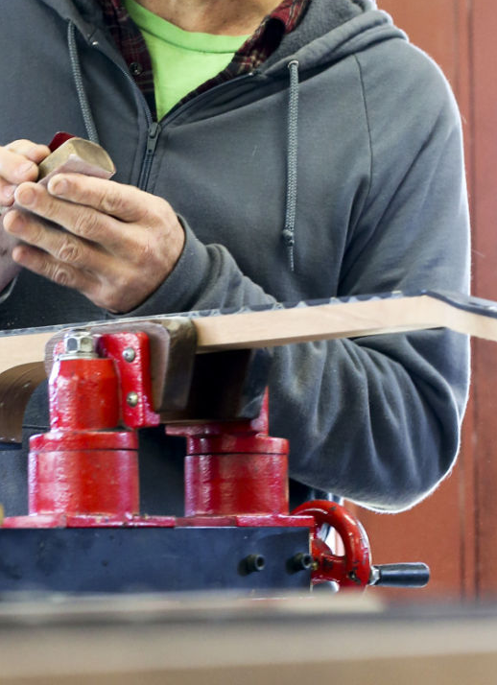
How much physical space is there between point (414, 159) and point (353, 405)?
40 cm

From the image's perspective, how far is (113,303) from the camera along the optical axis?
1272 mm

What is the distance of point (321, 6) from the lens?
5.76 feet

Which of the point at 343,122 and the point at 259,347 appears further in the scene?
the point at 343,122

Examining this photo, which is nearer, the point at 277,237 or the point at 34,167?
the point at 34,167

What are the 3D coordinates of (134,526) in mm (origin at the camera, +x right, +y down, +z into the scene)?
(-71, 113, 1071)

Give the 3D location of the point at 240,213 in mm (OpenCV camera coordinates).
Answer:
(-8, -123, 1635)

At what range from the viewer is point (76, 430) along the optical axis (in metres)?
1.12

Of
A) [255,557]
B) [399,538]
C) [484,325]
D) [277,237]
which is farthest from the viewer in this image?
[399,538]

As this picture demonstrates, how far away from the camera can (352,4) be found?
5.95 feet

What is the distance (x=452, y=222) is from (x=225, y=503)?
21.2 inches

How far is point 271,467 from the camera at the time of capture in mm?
1192

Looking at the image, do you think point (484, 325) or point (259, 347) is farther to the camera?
point (259, 347)

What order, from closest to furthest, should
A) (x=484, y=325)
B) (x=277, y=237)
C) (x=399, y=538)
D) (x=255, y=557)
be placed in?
(x=484, y=325) < (x=255, y=557) < (x=277, y=237) < (x=399, y=538)

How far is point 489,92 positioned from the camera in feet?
11.1

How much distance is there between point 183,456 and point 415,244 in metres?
0.30

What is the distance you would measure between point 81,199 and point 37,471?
188 millimetres

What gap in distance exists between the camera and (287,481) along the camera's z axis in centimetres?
131

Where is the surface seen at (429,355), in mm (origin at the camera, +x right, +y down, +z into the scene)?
(157, 11, 1512)

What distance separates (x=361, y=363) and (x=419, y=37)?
6.70 feet

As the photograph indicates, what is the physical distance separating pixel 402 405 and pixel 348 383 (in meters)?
0.08

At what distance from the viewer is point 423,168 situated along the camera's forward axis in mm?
1682

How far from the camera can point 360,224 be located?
1.68m
